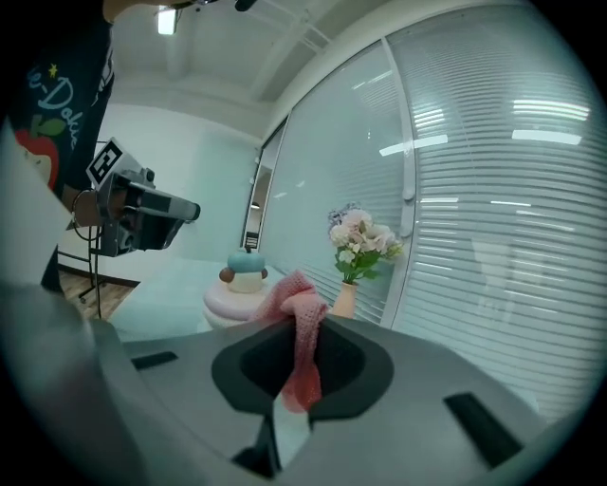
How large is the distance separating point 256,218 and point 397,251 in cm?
203.8

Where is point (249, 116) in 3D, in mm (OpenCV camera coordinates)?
(-833, -1905, 1648)

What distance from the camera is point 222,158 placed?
5.258 feet

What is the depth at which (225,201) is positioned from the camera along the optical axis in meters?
1.747

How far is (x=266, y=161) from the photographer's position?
6.432 ft

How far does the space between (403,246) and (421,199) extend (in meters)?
0.130

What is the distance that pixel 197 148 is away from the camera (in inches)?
55.18

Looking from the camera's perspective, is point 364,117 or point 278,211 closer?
point 364,117

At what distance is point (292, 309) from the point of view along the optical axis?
0.096 m

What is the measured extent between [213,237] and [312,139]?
5.632ft

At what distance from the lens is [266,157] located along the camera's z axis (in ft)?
6.383

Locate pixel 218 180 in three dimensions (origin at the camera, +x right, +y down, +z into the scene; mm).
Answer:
(-1155, -827, 1645)

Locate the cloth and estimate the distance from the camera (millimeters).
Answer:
(299, 334), 88 millimeters

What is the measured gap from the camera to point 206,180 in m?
1.558

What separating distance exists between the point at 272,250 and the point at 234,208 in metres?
1.253

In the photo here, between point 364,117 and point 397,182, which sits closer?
point 397,182

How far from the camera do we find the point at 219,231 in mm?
1778
